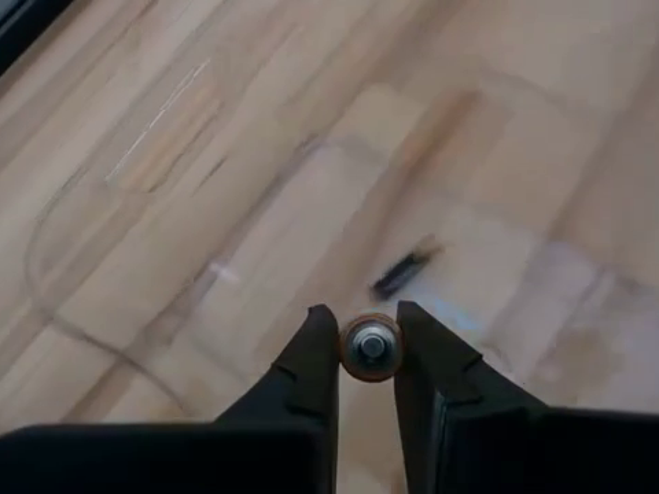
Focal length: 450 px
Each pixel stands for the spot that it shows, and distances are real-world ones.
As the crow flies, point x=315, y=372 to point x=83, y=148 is 29 cm.
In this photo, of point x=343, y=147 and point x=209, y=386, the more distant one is point x=343, y=147.
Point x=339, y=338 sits 9 cm from the camera.
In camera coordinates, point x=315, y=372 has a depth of 7 cm.
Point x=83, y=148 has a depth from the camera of 29 cm.
